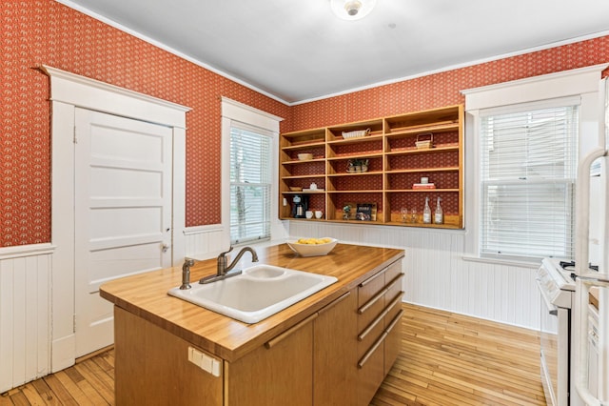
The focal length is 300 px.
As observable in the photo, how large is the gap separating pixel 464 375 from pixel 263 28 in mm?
3268

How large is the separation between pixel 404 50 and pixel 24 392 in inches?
166

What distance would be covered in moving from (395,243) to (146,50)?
340 centimetres

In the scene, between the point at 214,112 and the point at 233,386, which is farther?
the point at 214,112

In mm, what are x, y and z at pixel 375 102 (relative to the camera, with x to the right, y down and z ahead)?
(933, -1321, 3926)

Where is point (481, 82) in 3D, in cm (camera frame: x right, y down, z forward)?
(192, -131, 324)

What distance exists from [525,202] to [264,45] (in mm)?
3098

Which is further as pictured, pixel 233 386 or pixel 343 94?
pixel 343 94

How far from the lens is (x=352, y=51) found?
121 inches

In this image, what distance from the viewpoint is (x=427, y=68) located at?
11.3 feet

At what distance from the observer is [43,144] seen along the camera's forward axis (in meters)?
2.21

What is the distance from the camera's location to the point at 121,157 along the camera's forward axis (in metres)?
2.64

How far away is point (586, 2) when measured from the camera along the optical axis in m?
2.28

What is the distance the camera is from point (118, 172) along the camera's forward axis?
2.63 meters

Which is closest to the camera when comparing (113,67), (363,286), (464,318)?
(363,286)

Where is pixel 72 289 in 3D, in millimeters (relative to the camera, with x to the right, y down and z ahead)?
(-1838, 683, 2365)

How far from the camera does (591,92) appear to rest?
269 centimetres

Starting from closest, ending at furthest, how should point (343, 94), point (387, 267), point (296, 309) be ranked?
point (296, 309) < point (387, 267) < point (343, 94)

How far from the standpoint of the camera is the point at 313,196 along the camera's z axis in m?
4.54

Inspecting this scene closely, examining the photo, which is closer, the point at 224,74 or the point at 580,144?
the point at 580,144

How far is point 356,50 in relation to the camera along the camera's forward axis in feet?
9.96

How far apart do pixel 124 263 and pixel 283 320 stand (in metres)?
2.24

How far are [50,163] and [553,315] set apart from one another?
11.2ft
